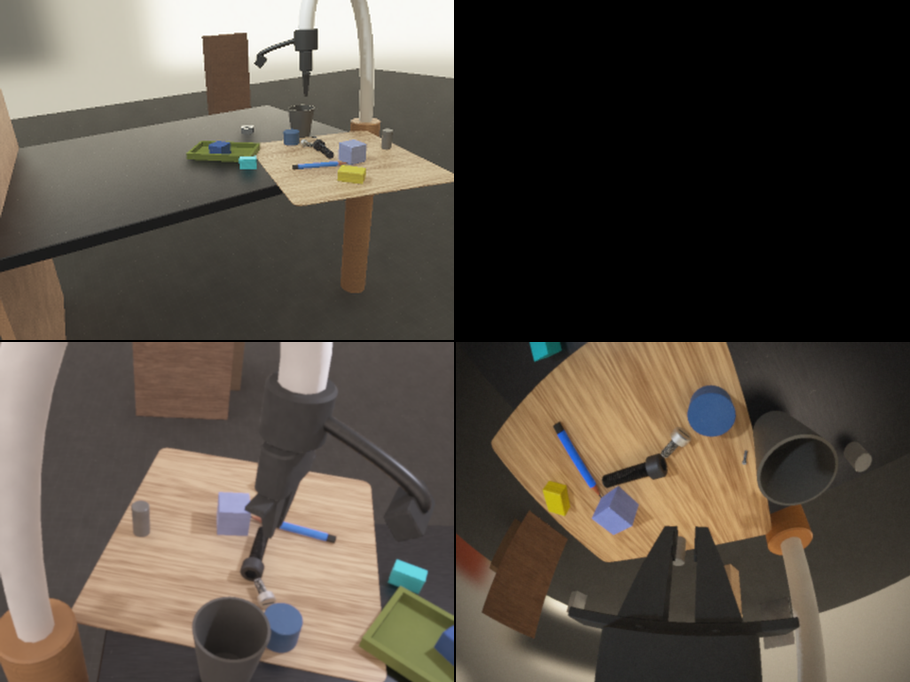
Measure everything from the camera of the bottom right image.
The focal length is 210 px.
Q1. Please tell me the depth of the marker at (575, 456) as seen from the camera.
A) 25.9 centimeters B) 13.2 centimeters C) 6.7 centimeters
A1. A)

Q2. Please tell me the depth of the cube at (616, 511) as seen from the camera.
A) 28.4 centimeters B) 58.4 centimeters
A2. A)

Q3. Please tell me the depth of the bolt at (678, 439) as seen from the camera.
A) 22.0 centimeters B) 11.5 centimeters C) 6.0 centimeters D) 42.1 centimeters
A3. A)

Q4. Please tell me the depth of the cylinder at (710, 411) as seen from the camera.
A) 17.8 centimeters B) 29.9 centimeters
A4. A)

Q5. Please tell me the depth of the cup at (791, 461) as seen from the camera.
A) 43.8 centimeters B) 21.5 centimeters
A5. B)

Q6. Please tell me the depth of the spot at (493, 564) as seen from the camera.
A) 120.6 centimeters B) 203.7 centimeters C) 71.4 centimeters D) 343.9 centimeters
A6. A)

